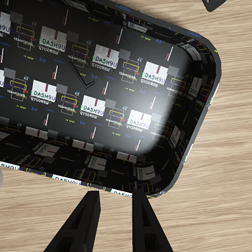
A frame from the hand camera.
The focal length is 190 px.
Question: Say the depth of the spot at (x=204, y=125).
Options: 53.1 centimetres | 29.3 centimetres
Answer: 29.3 centimetres

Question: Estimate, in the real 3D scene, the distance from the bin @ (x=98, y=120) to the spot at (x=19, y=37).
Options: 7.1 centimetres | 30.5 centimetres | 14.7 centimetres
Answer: 14.7 centimetres

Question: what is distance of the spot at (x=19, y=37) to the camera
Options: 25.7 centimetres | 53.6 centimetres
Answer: 25.7 centimetres

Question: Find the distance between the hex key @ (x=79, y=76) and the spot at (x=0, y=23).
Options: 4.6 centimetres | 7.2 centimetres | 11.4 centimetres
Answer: 11.4 centimetres

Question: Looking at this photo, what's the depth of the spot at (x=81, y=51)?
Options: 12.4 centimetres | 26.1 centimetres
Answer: 26.1 centimetres

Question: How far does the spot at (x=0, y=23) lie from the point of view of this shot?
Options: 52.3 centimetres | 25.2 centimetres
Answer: 25.2 centimetres

